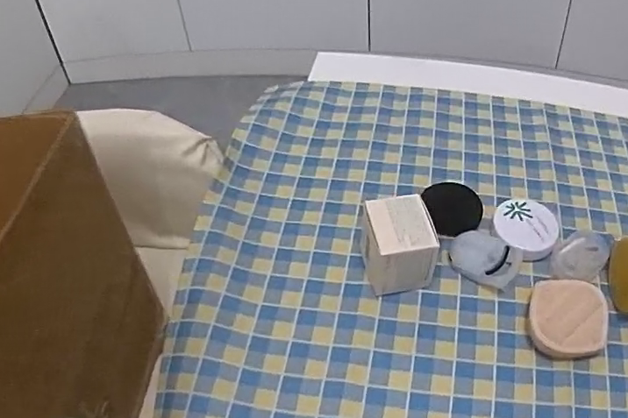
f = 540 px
Someone behind the camera has a finger on the peach compact. Should I tell them to slide it left or right to reach the black round lid?
Left.
Suppose someone at the camera is told the peach compact is leftward of the black round lid. Were they told the truth?
No.
After a quarter turn to the left, which edge would the white round jar be closer to, the bottom or top?
Top.
Which vertical rule-of-thirds line is the checked cloth near <418, 382> farther from: left or right?
Left.
